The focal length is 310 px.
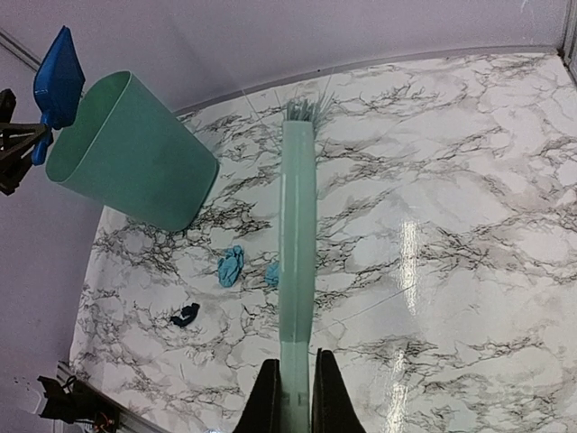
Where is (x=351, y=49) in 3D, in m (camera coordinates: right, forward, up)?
(0.138, 0.545, 0.325)

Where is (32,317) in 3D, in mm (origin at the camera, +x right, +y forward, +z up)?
(-651, 600, -271)

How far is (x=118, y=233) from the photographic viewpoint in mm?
694

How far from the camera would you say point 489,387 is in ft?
0.90

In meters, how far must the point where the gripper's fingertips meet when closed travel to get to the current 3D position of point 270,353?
0.36

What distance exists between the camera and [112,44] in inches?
22.81

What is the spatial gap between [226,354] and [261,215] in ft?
0.77

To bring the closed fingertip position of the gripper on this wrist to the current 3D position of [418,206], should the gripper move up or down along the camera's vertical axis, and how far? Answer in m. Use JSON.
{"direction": "up", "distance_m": 0.063}

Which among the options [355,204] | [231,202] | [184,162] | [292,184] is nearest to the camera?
[292,184]

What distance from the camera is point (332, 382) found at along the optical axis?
2.94 inches

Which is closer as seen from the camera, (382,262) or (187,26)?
(382,262)

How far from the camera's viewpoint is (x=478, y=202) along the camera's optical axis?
36.7cm

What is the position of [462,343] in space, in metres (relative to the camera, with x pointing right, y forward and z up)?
(0.222, 0.312, -0.157)

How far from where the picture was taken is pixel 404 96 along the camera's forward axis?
48.4 cm

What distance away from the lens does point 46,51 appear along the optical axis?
583 millimetres

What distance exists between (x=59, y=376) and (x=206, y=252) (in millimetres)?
616

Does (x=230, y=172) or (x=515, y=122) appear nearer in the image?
(x=515, y=122)

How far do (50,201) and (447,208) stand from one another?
89.9 centimetres

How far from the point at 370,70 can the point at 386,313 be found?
0.44m

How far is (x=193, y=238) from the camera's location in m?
0.57

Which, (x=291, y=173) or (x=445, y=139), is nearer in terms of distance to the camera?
(x=291, y=173)

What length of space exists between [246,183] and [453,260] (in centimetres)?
36.9

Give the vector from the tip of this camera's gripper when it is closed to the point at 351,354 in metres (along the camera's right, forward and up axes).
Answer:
(0.090, 0.276, -0.130)

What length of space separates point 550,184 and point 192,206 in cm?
59.7

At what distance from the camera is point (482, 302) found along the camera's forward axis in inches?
12.56

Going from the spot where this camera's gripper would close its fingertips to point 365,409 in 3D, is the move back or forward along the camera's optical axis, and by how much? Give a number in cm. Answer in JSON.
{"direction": "forward", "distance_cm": 23.6}

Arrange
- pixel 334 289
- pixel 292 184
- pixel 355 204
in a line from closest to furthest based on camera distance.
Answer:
1. pixel 292 184
2. pixel 334 289
3. pixel 355 204
